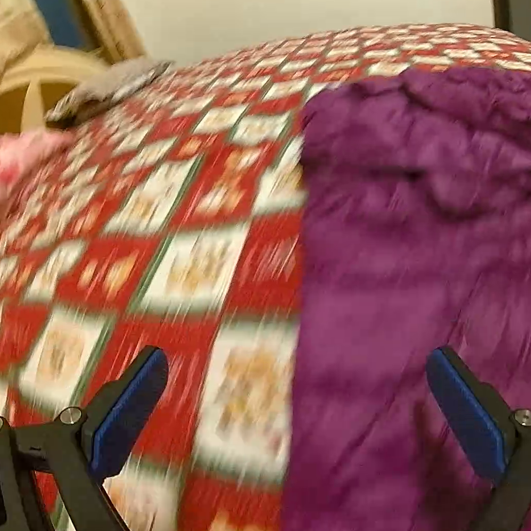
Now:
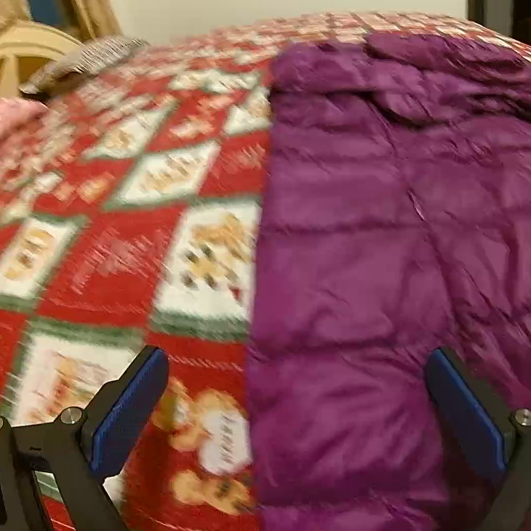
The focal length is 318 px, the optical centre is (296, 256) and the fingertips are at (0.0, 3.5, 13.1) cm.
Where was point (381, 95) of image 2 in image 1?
[425, 177]
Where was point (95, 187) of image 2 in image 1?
[118, 274]
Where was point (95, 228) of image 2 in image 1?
[121, 336]
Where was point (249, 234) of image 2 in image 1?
[285, 375]
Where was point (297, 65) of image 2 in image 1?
[331, 128]
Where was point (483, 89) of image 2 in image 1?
out of view
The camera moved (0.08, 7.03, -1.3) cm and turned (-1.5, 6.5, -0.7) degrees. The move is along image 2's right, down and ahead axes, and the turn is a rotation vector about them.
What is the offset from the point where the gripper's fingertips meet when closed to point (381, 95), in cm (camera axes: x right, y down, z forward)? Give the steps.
Same point in image 1: (425, 177)
Lens distortion: too large to triangulate
Depth by eye ~ 23.3 cm
Right of the camera ~ 7.1 cm
Down from the camera ~ -13.4 cm
From the fingertips = (right, down, depth) - fingertips = (7.1, -13.4, 23.3) - (0.0, 3.5, 13.1) = (7.1, -16.9, 10.2) cm
Is that point where the fingertips would close? no
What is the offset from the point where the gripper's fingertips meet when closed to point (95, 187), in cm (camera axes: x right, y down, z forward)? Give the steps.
Same point in image 1: (118, 274)
Lens distortion: too large to triangulate
Depth by eye ~ 24.1 cm
Right of the camera ~ -18.2 cm
Down from the camera ~ -6.3 cm
From the fingertips = (right, down, depth) - fingertips = (-18.2, -6.3, 24.1) - (0.0, 3.5, 13.1) = (-18.2, -9.8, 11.0) cm
Is that point where the fingertips would close? no
